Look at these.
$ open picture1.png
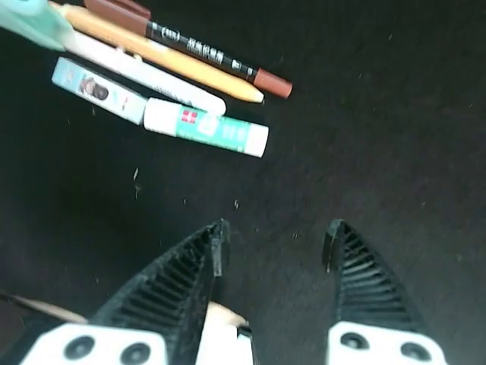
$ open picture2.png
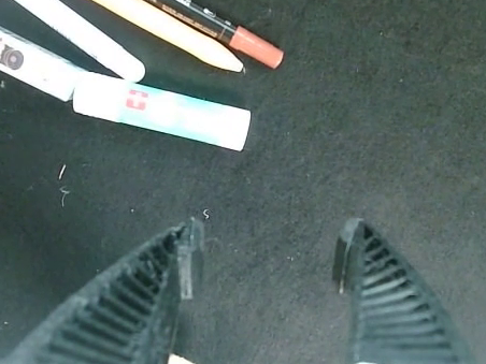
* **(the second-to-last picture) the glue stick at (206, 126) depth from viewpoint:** 8.9 inches.
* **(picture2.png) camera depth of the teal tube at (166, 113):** 8.9 inches.
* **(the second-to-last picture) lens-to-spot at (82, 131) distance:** 9.4 inches.
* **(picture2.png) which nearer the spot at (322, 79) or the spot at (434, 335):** The spot at (434, 335).
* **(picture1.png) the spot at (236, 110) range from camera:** 9.5 inches.
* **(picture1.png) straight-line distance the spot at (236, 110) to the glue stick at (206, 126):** 1.1 inches.
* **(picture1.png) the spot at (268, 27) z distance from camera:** 9.1 inches.
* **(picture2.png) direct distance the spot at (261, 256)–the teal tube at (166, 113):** 3.8 inches.
